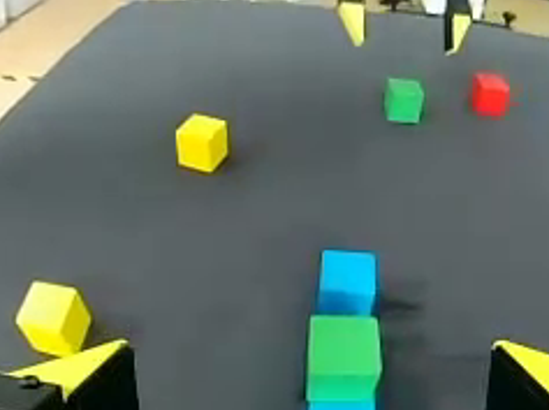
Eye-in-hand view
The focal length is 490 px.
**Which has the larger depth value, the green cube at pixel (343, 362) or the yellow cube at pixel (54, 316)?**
yellow cube

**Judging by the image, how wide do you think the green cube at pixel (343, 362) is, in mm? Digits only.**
30

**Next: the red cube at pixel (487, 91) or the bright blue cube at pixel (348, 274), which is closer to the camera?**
bright blue cube

